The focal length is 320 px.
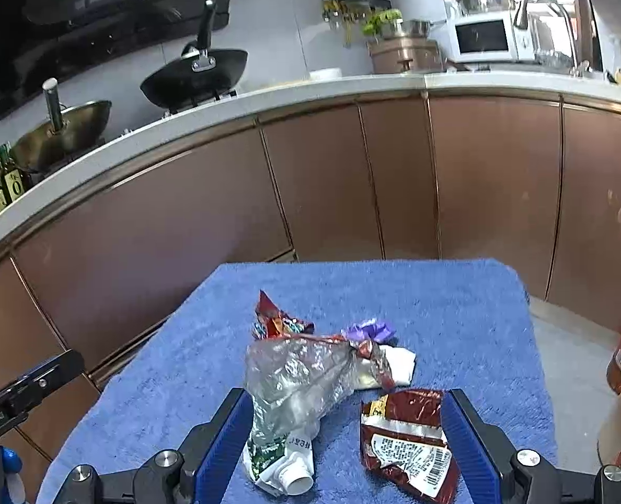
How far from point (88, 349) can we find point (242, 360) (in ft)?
1.327

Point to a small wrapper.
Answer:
[370,331]

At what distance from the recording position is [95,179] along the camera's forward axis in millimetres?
491

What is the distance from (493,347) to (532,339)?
55 millimetres

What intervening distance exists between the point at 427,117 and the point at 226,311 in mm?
879

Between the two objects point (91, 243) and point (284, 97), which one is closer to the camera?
point (91, 243)

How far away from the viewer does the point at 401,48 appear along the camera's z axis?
115.5 centimetres

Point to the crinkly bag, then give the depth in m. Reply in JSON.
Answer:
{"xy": [295, 381], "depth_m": 0.268}

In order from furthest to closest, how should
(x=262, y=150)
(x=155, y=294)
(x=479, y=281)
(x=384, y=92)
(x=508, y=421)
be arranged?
1. (x=384, y=92)
2. (x=262, y=150)
3. (x=155, y=294)
4. (x=479, y=281)
5. (x=508, y=421)

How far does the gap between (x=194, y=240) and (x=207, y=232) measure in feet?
0.109

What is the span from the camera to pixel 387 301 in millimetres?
440

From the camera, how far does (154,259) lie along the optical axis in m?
0.603

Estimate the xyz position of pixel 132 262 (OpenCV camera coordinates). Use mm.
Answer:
(-356, 7, 575)

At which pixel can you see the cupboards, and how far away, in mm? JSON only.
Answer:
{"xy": [493, 188], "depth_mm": 879}

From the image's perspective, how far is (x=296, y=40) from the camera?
121.4 centimetres

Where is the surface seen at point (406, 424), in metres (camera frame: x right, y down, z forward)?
(0.081, 0.146, 0.237)

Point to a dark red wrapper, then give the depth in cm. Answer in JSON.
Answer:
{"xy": [407, 444], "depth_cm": 22.4}

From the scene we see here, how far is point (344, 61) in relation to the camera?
4.473ft

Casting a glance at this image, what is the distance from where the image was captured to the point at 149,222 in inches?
22.89

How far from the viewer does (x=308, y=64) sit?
1278mm
